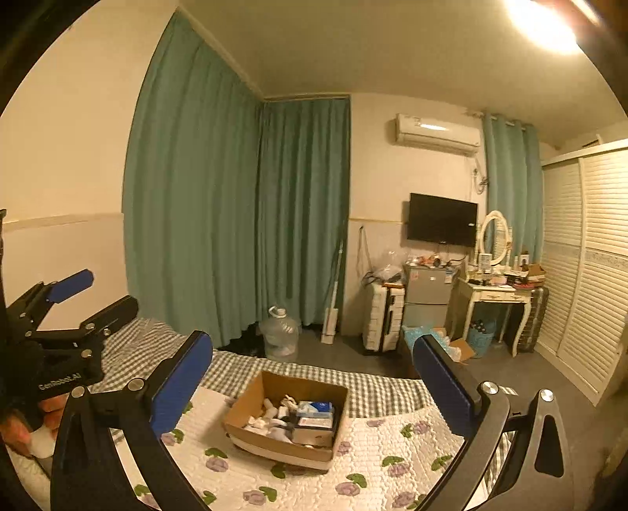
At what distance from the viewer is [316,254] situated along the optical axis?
2.32 m

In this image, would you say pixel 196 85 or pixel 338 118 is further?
pixel 338 118

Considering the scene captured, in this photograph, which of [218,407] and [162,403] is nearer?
[162,403]

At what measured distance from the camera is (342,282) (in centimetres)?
227.1

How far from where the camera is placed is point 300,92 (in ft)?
6.71

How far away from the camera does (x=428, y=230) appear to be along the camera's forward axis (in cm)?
197.8

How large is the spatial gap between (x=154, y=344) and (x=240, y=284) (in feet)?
4.66

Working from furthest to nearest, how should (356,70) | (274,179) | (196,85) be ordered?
(274,179), (356,70), (196,85)

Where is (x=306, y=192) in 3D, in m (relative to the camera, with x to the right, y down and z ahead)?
(-0.068, -0.674, 2.249)

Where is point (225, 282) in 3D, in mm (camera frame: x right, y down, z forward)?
(-704, 159, 1844)

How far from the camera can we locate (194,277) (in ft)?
4.74

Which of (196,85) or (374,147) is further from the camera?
(374,147)

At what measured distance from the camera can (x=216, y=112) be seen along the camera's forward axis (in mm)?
1395

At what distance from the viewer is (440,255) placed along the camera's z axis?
6.600ft

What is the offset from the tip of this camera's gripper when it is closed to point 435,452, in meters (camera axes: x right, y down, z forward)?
(0.250, 0.352, 0.202)

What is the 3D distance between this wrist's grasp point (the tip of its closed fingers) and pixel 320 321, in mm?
2350

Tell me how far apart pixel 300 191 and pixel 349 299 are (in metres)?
1.13

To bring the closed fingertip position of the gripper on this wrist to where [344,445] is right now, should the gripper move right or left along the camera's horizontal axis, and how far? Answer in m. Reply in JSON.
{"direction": "right", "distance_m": 0.068}

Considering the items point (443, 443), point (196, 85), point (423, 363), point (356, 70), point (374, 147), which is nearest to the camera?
point (423, 363)

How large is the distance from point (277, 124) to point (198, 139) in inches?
45.00

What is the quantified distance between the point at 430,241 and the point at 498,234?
76.0cm

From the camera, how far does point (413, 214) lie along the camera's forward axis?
198.1 cm

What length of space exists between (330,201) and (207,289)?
4.380ft

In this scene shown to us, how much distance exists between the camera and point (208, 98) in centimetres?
125.6

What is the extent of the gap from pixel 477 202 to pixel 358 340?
1.78m

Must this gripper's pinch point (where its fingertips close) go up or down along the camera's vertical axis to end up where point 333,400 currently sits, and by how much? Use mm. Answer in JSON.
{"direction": "down", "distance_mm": 278}

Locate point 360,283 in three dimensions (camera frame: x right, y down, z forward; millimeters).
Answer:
(440, 193, 2226)
